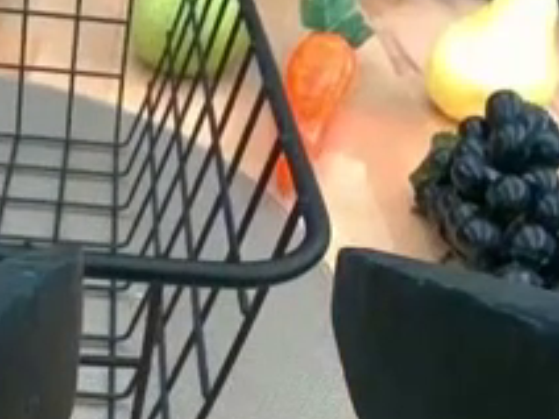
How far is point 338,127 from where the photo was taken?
1.654ft

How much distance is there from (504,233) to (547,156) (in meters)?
0.04

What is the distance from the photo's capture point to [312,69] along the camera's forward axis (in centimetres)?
48.9

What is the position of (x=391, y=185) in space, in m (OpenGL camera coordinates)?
(0.056, 0.013, -0.466)

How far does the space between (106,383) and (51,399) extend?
0.761 ft

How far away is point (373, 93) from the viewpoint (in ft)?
1.80

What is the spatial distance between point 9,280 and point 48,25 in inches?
20.25

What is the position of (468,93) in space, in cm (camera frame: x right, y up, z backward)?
(10.5, 6.7, -50.9)

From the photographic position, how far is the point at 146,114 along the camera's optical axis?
49.2 centimetres

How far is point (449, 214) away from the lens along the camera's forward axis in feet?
1.33

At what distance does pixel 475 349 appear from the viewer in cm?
8.4

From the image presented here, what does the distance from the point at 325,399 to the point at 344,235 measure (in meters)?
0.11

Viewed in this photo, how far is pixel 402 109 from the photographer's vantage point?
0.54 meters

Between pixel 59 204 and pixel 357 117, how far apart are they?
0.20 meters

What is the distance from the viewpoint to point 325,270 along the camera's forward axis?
411 mm

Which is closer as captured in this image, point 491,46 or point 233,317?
point 233,317

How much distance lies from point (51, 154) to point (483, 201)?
21.7cm

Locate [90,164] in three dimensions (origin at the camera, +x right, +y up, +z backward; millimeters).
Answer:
(-101, 24, -445)

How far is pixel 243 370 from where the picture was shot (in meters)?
0.34
